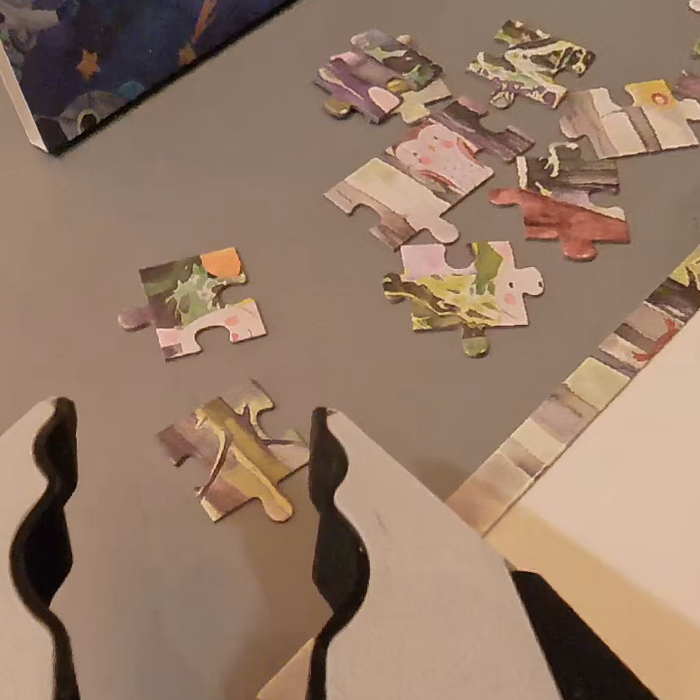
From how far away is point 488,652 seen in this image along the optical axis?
0.08 m

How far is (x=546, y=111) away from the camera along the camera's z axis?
28.9 cm

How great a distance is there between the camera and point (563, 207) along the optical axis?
0.862ft

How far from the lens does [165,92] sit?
274mm

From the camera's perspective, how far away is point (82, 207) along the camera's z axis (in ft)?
0.79

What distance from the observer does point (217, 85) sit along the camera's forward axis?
0.28 meters
